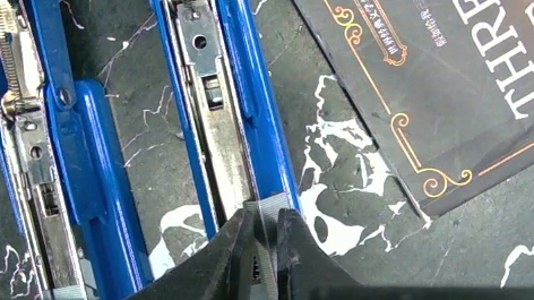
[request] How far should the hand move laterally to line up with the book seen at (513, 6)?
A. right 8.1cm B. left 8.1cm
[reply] A
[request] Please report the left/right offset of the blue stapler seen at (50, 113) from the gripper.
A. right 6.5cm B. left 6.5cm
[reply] B
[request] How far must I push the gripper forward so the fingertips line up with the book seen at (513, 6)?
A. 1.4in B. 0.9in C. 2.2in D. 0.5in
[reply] C
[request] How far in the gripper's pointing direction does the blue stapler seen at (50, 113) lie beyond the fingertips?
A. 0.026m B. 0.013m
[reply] A
